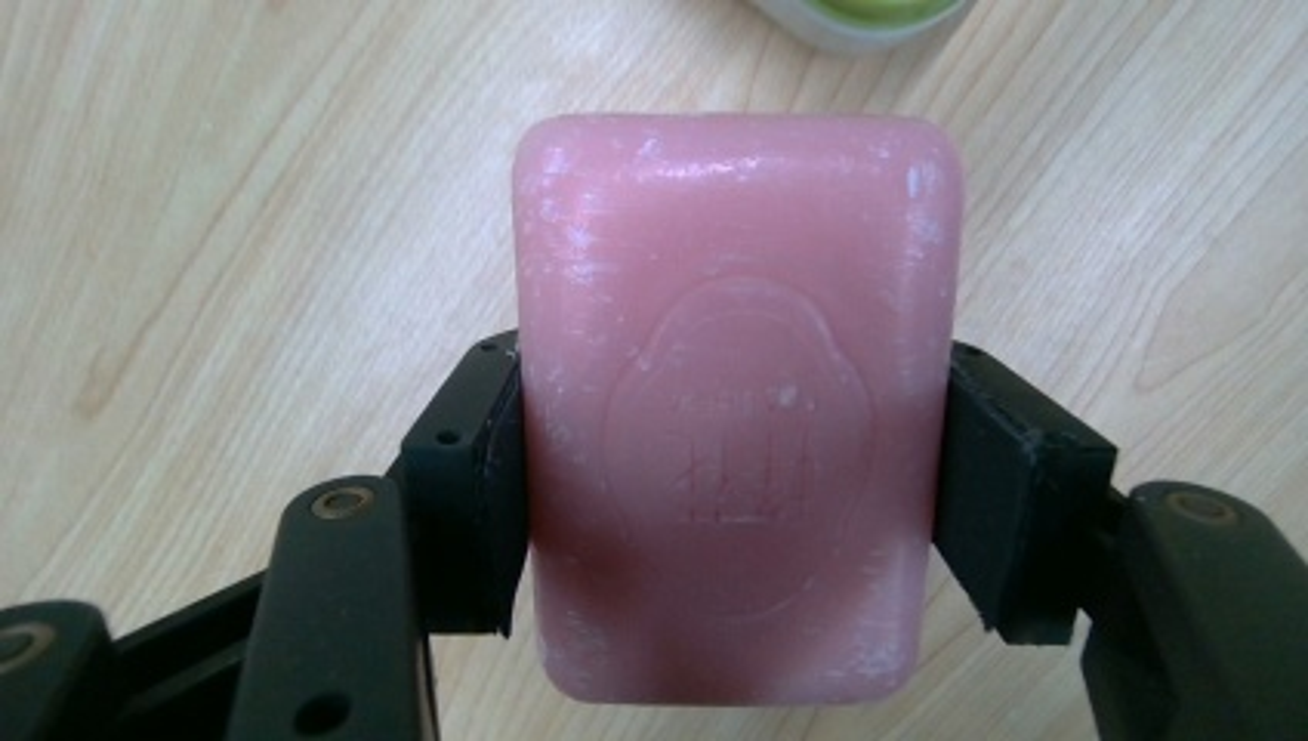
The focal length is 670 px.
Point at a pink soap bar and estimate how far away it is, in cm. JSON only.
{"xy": [738, 239], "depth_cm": 6.9}
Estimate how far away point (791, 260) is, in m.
0.069
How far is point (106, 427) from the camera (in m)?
0.176
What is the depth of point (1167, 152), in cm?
15.6
